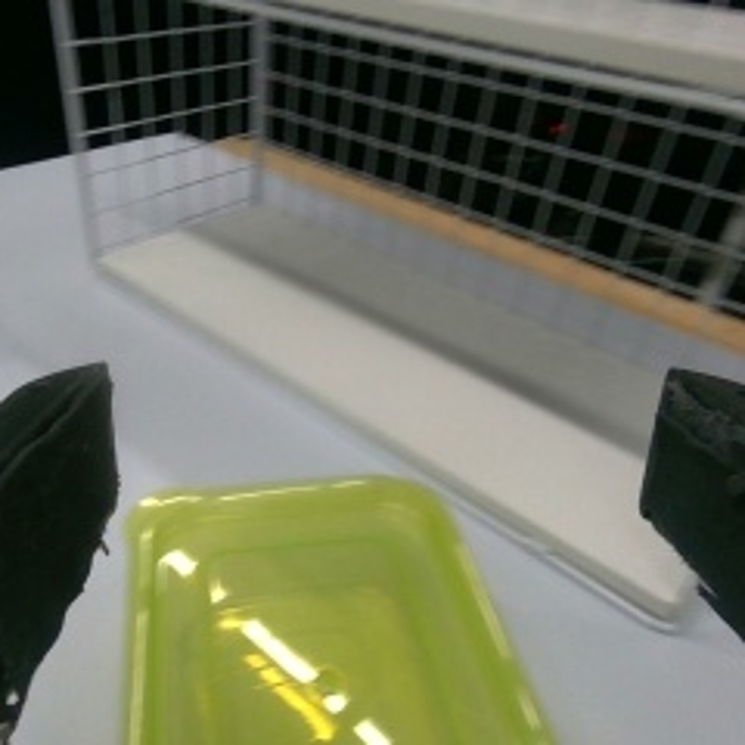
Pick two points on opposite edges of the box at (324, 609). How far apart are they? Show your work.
True size ≈ 13.3 cm
Edge pixels: (128, 609), (492, 609)
Size in pixels = 492 − 128 = 364 px
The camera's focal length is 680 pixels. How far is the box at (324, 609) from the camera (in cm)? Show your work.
Depth = focal length × true size / size in pixels = 680 × 13.3 / 364 = 24.8 cm
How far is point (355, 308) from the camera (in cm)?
42.5
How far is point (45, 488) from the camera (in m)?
0.075
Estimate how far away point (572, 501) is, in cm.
29.8
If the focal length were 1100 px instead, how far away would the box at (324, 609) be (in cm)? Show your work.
Depth = focal length × true size / size in pixels = 1100 × 13.3 / 364 = 40.2 cm
